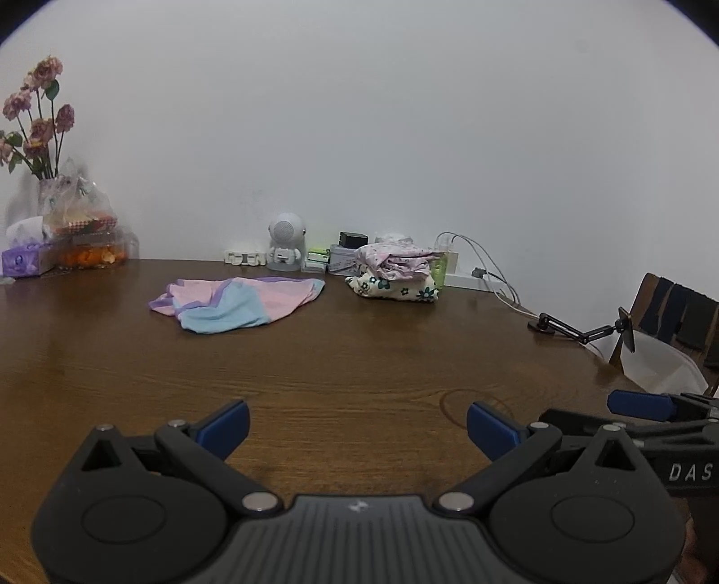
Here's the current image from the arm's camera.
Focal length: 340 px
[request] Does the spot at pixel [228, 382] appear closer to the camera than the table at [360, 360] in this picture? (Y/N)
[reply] Y.
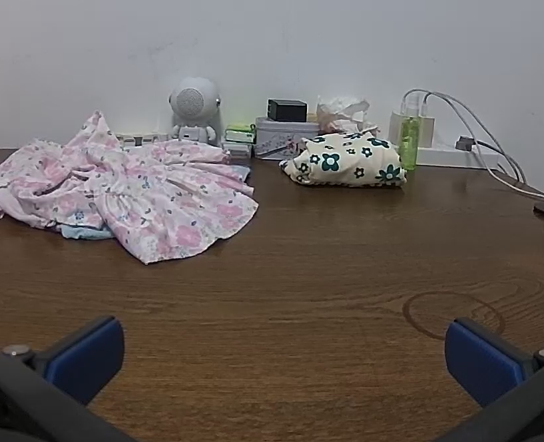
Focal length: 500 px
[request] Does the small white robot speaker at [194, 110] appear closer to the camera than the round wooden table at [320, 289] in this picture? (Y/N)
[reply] N.
